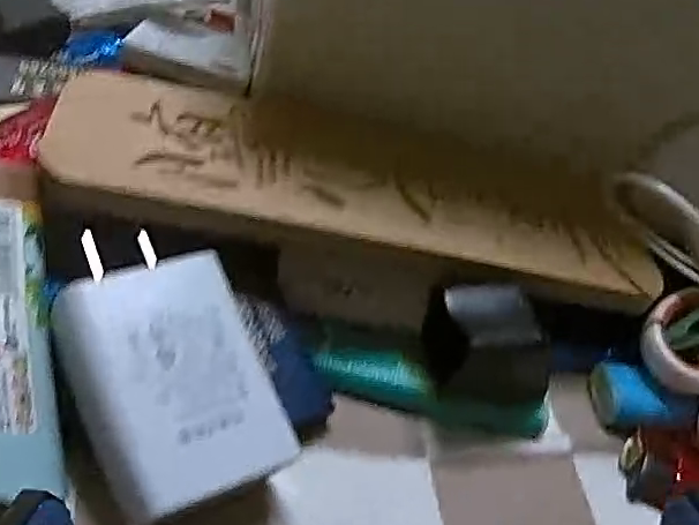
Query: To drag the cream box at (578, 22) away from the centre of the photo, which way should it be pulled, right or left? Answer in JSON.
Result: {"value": "right"}
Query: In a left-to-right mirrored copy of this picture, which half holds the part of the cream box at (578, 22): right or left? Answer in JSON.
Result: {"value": "left"}
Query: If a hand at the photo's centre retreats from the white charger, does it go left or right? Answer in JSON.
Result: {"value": "right"}
